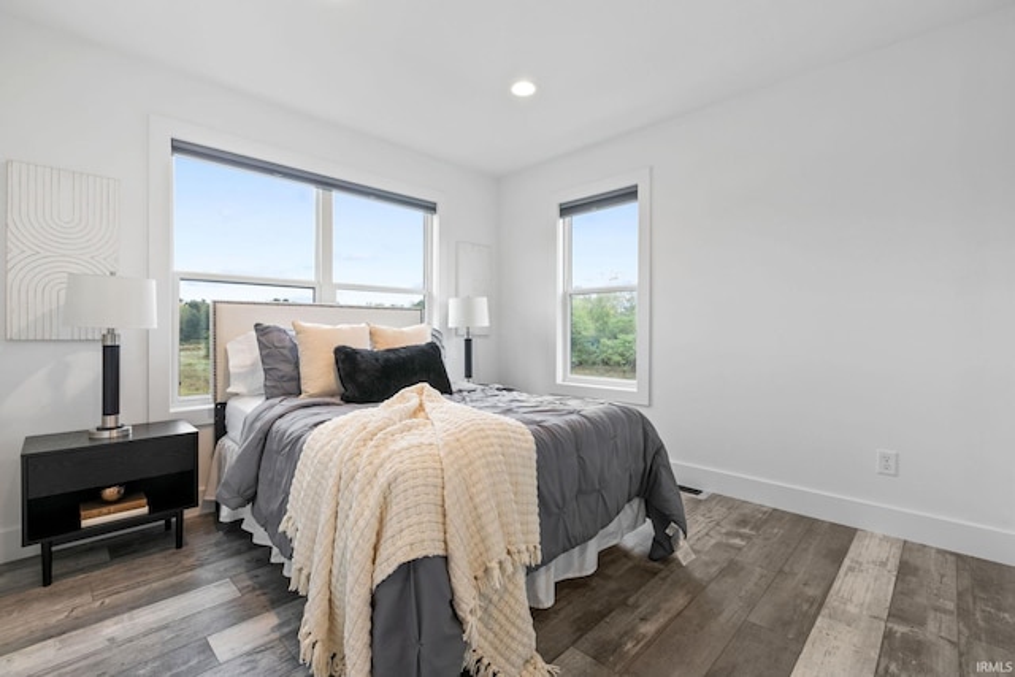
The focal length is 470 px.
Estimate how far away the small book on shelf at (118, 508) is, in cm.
215.8
